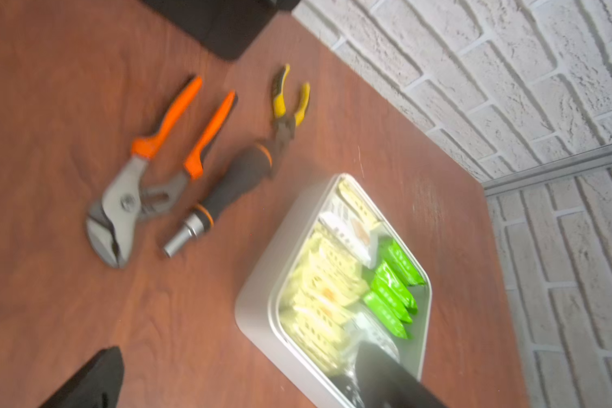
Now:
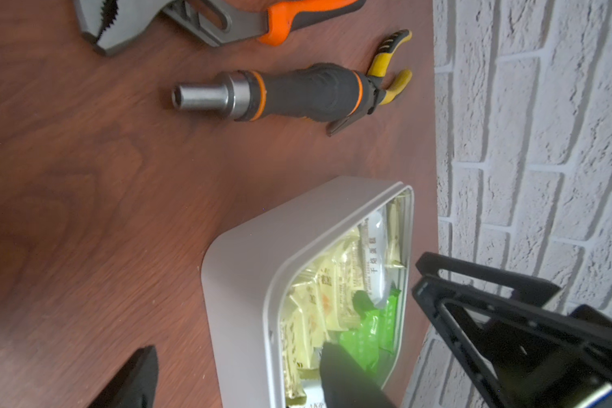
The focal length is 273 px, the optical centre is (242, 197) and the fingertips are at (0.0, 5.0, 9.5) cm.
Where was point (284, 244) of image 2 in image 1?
[271, 280]
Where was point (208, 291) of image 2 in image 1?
[249, 334]
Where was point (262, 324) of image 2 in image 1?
[277, 338]
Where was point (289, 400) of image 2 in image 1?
[335, 369]
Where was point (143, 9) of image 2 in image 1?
[127, 233]
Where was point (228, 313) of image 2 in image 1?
[264, 341]
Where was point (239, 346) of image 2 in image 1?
[282, 355]
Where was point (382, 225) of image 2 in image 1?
[340, 211]
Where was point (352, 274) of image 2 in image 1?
[340, 257]
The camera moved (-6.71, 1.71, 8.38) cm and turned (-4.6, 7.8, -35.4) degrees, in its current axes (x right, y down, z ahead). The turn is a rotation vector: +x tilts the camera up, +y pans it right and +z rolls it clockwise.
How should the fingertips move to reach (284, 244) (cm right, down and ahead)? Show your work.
Match in image 1: (271, 280)
Lens distortion: small
Corrected for the turn = (271, 280) rotated by (4.6, -7.8, 35.4) degrees = (190, 249)
Shift in x = 190 - 284 = -94 px
Pixels from centre = 190 - 242 = -52 px
Depth = (focal length * move right - pixels from centre * move ahead) / shift = (273 * (-6.71) - (-52) * 8.38) / (-94) = (-1831.83 - (-435.76)) / (-94) = -1396.07 / (-94) = 14.9 cm
Right of the camera ~ 2.3 cm
Down from the camera ~ 2.4 cm
Offset = (right, down, depth) - fingertips = (2.3, 2.4, 14.9) - (0.0, 5.0, 9.5) = (2.3, -2.6, 5.4) cm
Would the fingertips close on that exact spot? no
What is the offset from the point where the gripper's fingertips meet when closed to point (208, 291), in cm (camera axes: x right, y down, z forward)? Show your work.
Match in image 1: (249, 334)
Lens distortion: small, but non-square pixels can throw off triangulation
Depth by eye ~ 16.0 cm
Right of the camera ~ -2.0 cm
Down from the camera ~ 5.2 cm
Offset = (right, down, depth) - fingertips = (-2.0, 5.2, 16.0) - (0.0, 5.0, 9.5) = (-2.0, 0.2, 6.5) cm
Would the fingertips close on that exact spot? no
